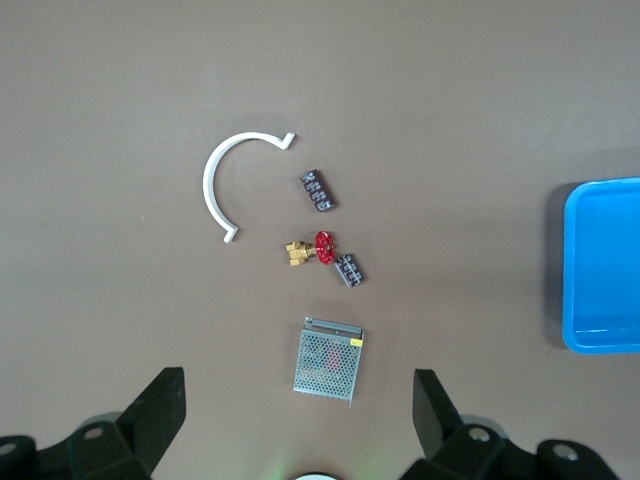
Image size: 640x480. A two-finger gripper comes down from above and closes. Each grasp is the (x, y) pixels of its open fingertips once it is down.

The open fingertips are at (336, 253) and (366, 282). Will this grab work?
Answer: No

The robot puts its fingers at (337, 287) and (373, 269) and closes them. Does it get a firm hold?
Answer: Yes

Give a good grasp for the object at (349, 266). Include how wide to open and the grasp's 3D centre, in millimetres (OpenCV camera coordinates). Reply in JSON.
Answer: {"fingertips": [[336, 275], [362, 261]], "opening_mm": 47, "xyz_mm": [42, 39, 623]}

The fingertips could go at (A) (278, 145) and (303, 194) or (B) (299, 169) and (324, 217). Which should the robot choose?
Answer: B

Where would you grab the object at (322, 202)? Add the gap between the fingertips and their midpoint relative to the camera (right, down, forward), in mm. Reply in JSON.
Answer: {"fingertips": [[305, 198], [331, 183]], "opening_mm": 47, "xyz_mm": [-8, -83, 604]}

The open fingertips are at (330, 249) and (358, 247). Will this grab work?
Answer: No

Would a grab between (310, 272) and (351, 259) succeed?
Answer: No

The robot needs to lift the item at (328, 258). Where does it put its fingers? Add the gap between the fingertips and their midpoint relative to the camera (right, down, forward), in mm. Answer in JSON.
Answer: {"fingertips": [[311, 248], [339, 244]], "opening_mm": 44, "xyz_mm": [4, 3, 609]}

